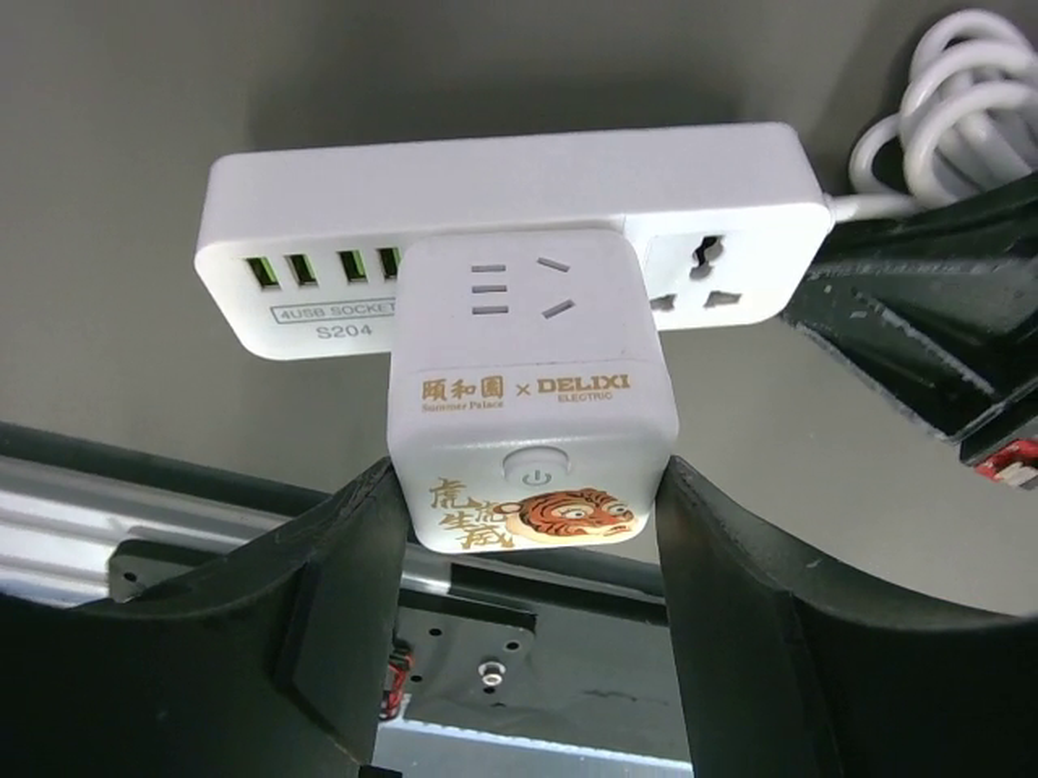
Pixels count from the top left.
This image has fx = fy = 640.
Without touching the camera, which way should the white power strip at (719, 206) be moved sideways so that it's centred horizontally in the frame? left
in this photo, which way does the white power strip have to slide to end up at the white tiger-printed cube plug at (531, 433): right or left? left
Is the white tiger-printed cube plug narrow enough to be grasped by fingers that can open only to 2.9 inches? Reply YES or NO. YES
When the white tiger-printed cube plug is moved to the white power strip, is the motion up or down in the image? up
